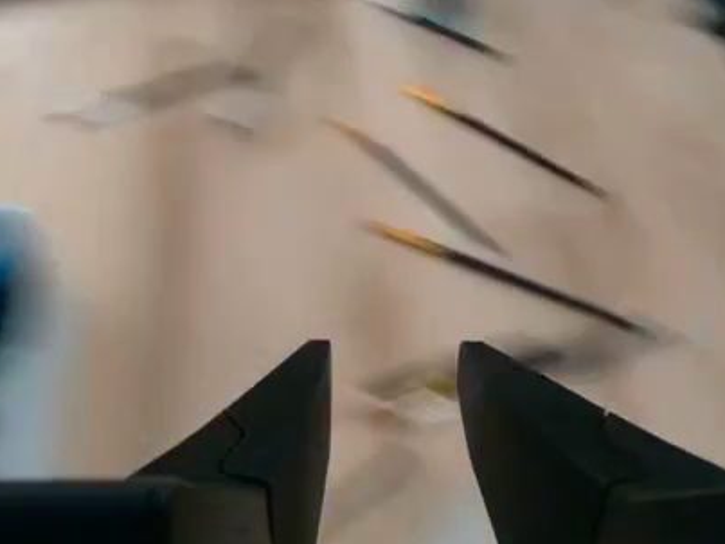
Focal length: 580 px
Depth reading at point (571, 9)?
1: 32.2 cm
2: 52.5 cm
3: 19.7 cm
2
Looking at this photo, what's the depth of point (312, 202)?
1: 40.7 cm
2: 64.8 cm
1
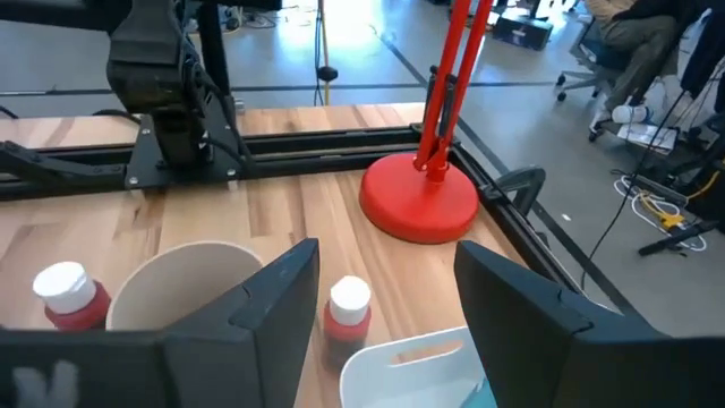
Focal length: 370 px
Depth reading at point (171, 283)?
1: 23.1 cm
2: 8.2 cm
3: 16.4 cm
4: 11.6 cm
1
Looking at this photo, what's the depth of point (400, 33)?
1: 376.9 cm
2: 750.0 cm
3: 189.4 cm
1
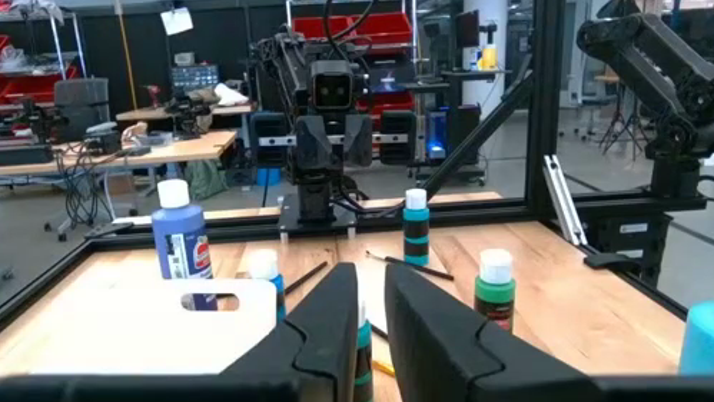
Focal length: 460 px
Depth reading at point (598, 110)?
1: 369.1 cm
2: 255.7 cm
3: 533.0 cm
3
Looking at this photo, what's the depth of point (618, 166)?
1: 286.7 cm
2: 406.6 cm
2
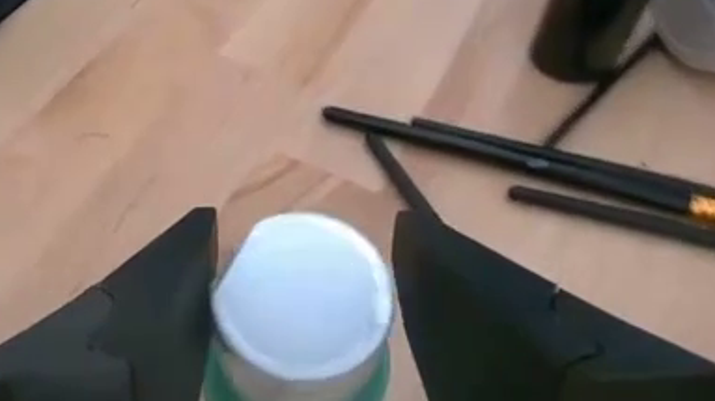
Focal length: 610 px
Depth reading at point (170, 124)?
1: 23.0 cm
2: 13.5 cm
1
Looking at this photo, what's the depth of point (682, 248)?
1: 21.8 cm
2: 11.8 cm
1
